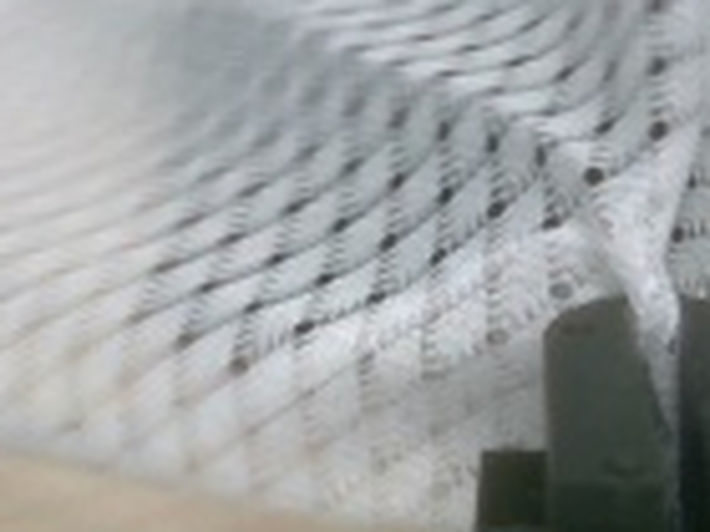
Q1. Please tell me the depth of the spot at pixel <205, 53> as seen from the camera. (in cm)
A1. 18.6 cm

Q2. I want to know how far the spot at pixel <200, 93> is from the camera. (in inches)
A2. 7.2 in

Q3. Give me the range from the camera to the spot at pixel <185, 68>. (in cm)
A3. 18.5 cm

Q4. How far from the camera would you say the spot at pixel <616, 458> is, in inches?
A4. 3.0 in

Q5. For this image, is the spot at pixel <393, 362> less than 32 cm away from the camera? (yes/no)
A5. yes

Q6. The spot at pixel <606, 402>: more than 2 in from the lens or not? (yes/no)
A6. yes

